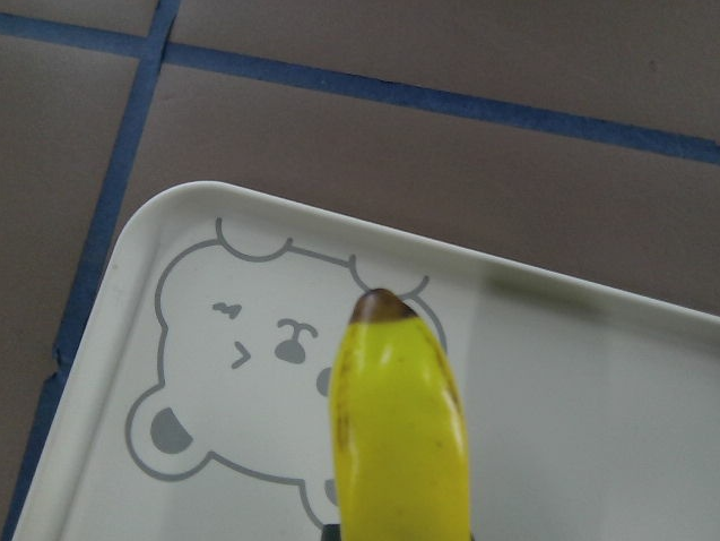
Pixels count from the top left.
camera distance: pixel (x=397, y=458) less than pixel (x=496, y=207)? Yes
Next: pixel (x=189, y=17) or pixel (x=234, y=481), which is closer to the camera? Pixel (x=234, y=481)
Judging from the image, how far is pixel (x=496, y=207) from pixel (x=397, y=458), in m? About 0.119 m
